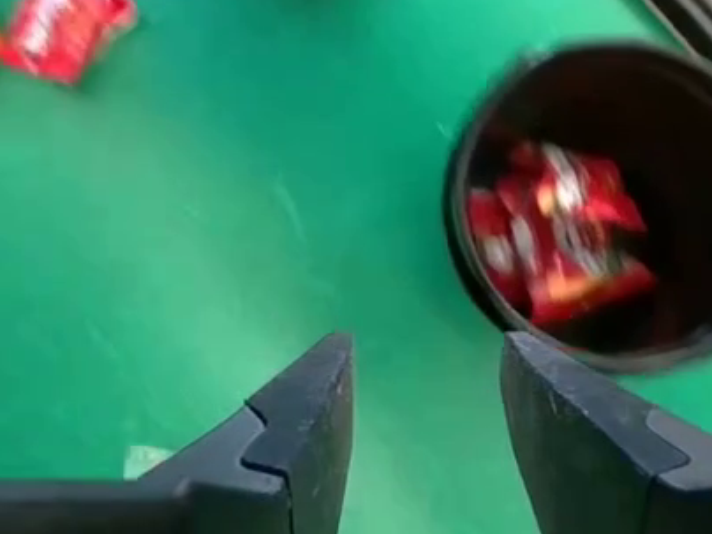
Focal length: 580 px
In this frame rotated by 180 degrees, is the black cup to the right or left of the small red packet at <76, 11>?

left

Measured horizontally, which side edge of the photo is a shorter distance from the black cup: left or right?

right

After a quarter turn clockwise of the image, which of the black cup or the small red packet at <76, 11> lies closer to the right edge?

the small red packet

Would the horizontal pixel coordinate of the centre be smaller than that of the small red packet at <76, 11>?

no

